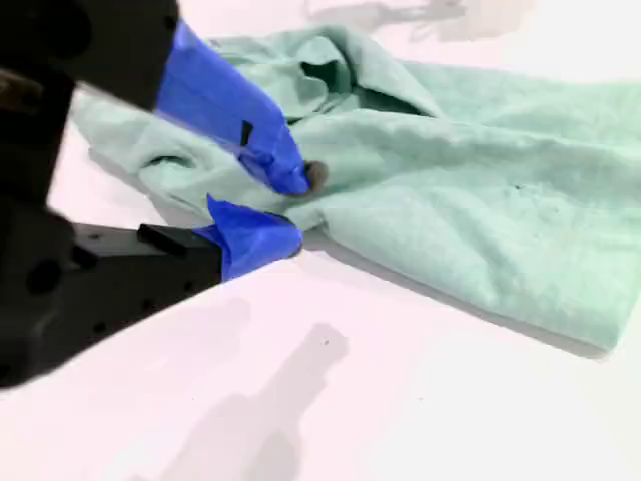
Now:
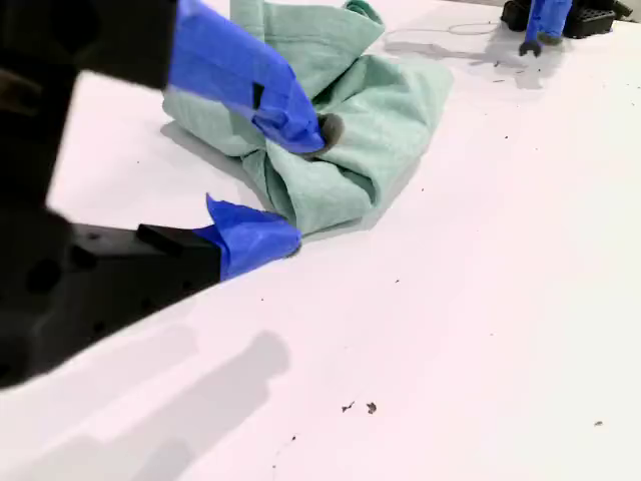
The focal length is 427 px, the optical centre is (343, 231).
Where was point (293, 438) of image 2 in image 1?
out of view
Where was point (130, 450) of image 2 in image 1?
out of view
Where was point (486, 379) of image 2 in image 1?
[429, 458]
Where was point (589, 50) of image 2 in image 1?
out of view
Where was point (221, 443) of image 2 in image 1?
out of view
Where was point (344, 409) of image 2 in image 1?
out of view
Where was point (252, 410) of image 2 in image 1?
out of view
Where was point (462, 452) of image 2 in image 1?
out of view
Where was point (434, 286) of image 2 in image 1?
[382, 348]
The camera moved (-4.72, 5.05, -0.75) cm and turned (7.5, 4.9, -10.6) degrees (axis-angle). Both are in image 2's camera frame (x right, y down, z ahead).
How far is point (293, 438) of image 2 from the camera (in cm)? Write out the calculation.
In image 1: out of view, so can't triangulate
Depth: about 12.5 cm
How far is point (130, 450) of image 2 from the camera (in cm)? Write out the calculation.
In image 1: out of view, so can't triangulate
Depth: about 12.1 cm
